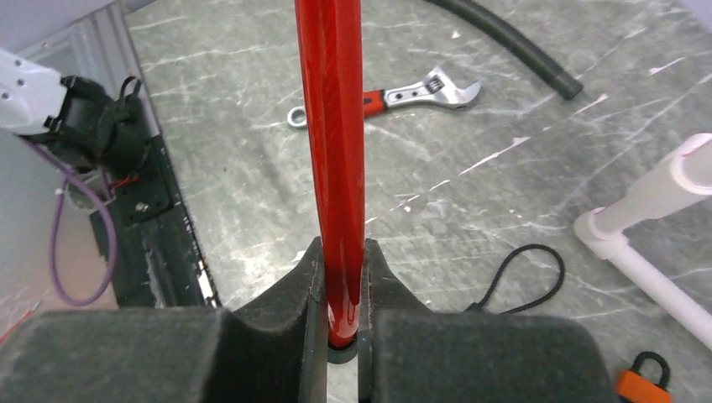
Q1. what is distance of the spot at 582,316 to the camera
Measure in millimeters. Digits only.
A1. 389

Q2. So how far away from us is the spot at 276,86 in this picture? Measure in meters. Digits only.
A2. 0.522

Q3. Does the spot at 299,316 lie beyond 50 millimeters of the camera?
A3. Yes.

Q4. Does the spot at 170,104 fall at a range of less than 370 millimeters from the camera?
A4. No.

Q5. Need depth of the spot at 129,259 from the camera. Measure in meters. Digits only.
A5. 0.472

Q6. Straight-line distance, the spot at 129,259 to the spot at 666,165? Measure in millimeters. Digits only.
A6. 569

